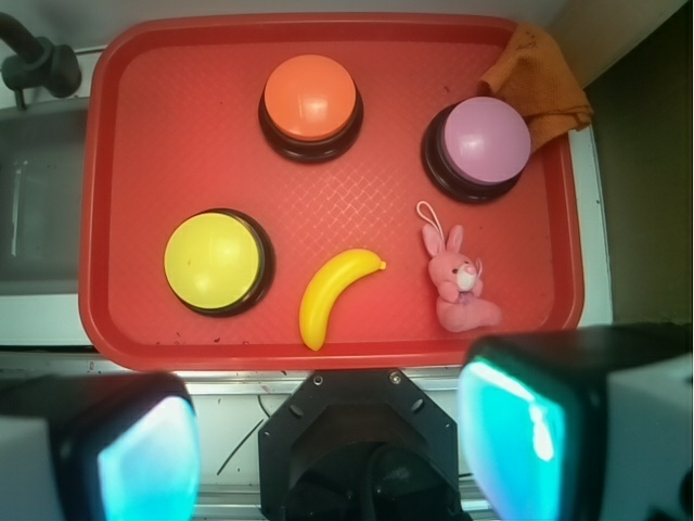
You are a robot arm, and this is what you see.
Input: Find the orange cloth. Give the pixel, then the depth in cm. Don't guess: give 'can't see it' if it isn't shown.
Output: (537, 81), 30 cm
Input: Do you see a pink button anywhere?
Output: Yes
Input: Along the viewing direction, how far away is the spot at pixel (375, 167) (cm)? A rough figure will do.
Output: Around 33 cm
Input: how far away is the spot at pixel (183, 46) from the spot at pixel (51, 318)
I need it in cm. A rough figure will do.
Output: Around 29 cm
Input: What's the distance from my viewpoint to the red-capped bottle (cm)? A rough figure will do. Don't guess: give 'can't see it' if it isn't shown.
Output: can't see it
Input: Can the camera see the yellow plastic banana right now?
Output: Yes
